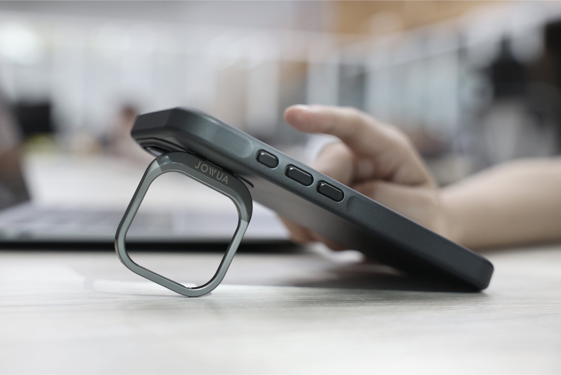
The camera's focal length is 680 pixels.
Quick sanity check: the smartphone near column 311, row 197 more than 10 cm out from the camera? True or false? True.
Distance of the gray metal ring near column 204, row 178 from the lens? 24 cm.
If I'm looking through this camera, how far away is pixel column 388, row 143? 33 cm.
